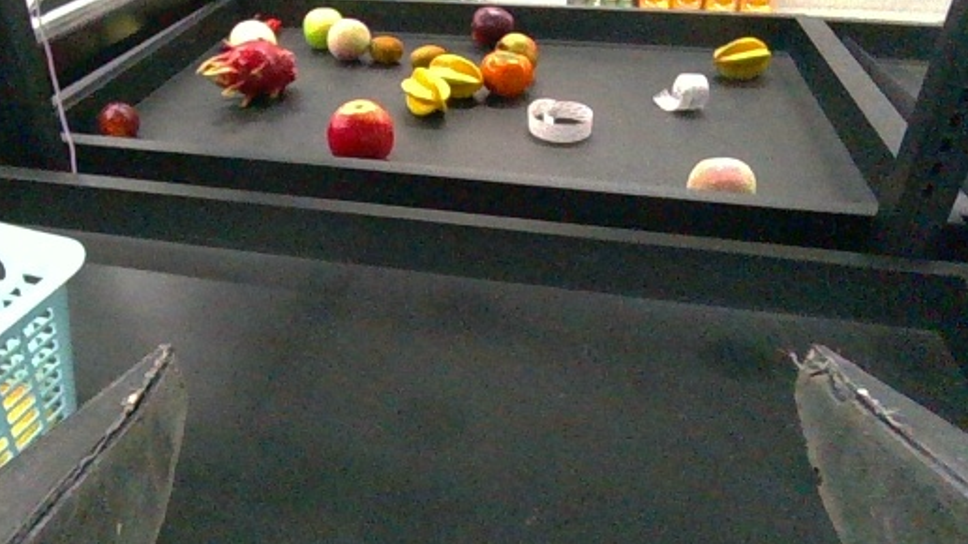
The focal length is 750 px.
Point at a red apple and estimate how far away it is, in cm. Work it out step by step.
Location: (361, 132)
Endpoints: (327, 129), (393, 129)
Apparent span = 393 - 327 = 66 px
True span ≈ 9.3 cm
Depth = focal length · true span / apparent span = 750 · 9.3 / 66 = 105.7 cm
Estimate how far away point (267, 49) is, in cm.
126.8
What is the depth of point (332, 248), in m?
0.856
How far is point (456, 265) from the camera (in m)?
0.830
